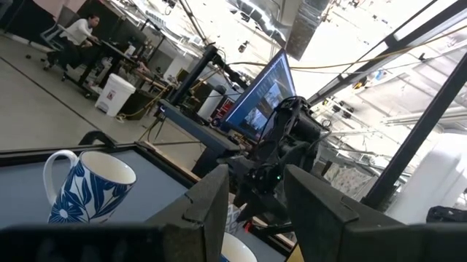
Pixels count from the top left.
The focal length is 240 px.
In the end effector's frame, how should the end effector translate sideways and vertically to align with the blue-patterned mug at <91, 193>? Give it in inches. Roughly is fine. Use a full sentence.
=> Aligning the claw with the blue-patterned mug at <91, 193> in the gripper's frame takes 7 inches left and 4 inches down.
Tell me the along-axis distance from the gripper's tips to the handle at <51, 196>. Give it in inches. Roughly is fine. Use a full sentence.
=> The along-axis distance from the fingertips to the handle at <51, 196> works out to 7 inches.
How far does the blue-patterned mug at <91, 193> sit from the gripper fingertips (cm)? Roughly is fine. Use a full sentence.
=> The distance from the fingertips to the blue-patterned mug at <91, 193> is 26 centimetres.
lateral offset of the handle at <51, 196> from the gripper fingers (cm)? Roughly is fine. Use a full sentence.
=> Seen from the wrist camera, the handle at <51, 196> is offset from the fingertips by 26 centimetres left.
